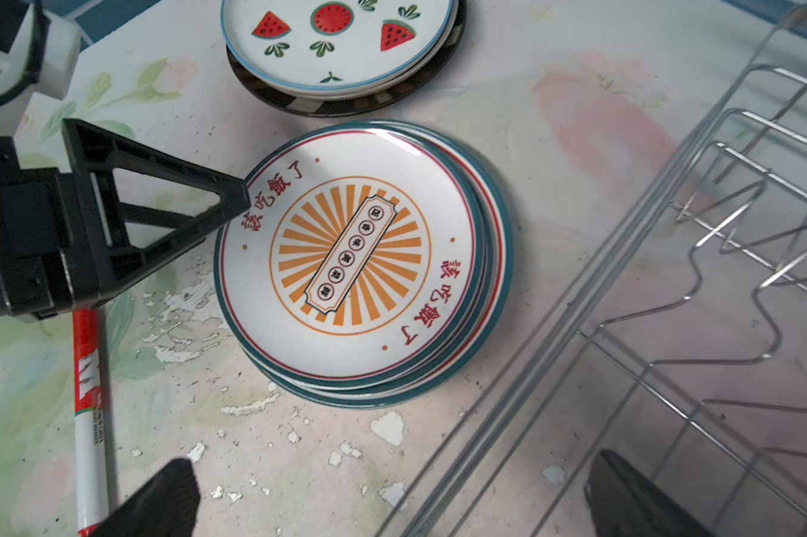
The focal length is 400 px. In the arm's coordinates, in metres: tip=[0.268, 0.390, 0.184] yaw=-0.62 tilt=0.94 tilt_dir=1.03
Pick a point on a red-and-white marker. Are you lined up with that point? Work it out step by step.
Red-and-white marker: pixel (92, 503)
Where the gripper would land, going straight down: (412, 468)
Error right in the picture ≈ -0.197 m
Error up in the picture ≈ -0.017 m
Picture right, in the arm's axes = (cos(yaw), sin(yaw)) = (cos(-0.62), sin(-0.62)) = (0.814, -0.581)
Picture up, in the arm's axes = (-sin(yaw), cos(yaw)) = (0.581, 0.814)
Move = error right × picture right + error up × picture up = -0.197 × (0.814, -0.581) + (-0.017) × (0.581, 0.814) = (-0.170, 0.101) m
New position = tip + move = (0.268, 0.390) + (-0.170, 0.101) = (0.098, 0.491) m
Distance to move = √((-0.170)² + 0.101²) = 0.198 m
Lined up (within 0.02 m)? 0.198 ≥ 0.02, so no
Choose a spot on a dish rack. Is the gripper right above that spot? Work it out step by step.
Dish rack: pixel (741, 349)
Where the gripper would land, going straight down: (412, 468)
Error right in the picture ≈ 0.211 m
Error up in the picture ≈ 0.061 m
Picture right, in the arm's axes = (cos(yaw), sin(yaw)) = (cos(-0.62), sin(-0.62)) = (0.814, -0.581)
Picture up, in the arm's axes = (-sin(yaw), cos(yaw)) = (0.581, 0.814)
Move = error right × picture right + error up × picture up = 0.211 × (0.814, -0.581) + 0.061 × (0.581, 0.814) = (0.207, -0.073) m
New position = tip + move = (0.268, 0.390) + (0.207, -0.073) = (0.475, 0.317) m
Distance to move = √(0.207² + (-0.073)²) = 0.219 m
Lined up (within 0.02 m)? 0.219 ≥ 0.02, so no
